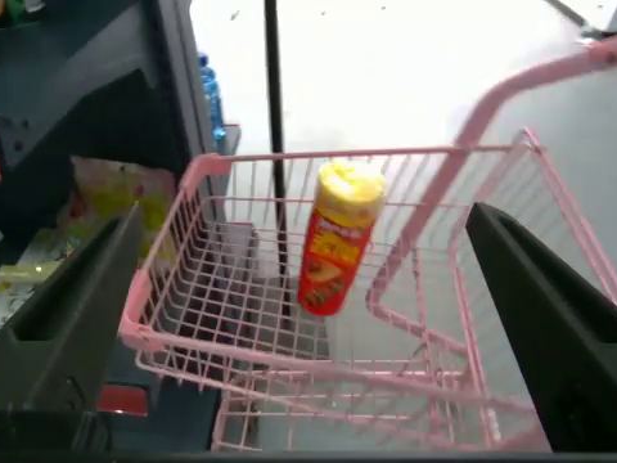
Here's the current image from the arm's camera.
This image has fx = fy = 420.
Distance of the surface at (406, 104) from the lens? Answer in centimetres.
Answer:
217.2 cm
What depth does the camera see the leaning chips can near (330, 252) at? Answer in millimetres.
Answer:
472 mm
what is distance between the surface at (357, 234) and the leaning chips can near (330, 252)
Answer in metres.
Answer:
0.043 m
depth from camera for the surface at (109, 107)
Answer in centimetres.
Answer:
54.3 cm
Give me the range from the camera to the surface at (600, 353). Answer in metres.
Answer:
0.076 m
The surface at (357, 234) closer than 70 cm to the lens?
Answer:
yep
